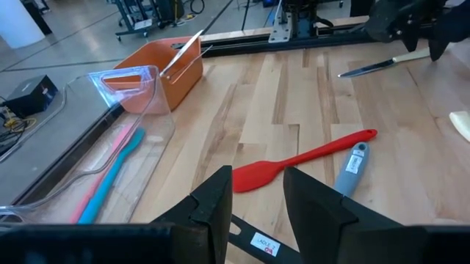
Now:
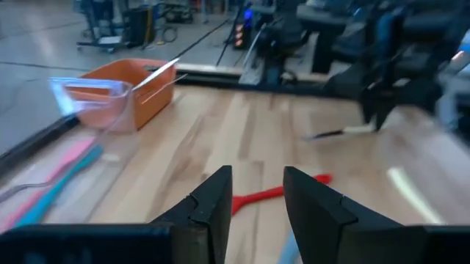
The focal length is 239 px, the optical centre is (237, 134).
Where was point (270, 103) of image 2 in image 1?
[303, 60]
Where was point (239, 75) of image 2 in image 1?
[268, 35]
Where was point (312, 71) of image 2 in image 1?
[350, 15]
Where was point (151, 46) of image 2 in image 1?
[182, 22]
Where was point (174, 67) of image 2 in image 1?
[199, 40]
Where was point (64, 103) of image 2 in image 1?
[106, 95]
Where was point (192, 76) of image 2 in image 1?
[218, 46]
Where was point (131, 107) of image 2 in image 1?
[162, 89]
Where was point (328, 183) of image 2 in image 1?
[371, 141]
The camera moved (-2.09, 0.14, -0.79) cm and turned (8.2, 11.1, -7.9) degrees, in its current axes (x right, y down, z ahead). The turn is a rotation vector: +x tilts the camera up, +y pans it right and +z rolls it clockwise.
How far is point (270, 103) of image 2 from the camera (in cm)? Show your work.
Match in image 1: (303, 60)
Lens distortion: small
Without the rotation = (303, 60) rotated by (-8.2, -11.1, 7.9) degrees = (261, 104)
Parallax in x = 261 - 270 = -9 px, too small to triangulate
Depth by eye ~ 56.0 cm
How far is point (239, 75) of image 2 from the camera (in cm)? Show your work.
Match in image 1: (268, 35)
Lens distortion: small
Without the rotation = (268, 35) rotated by (-8.2, -11.1, 7.9) degrees = (232, 76)
Parallax in x = 232 - 239 = -7 px, too small to triangulate
Depth by eye ~ 66.0 cm
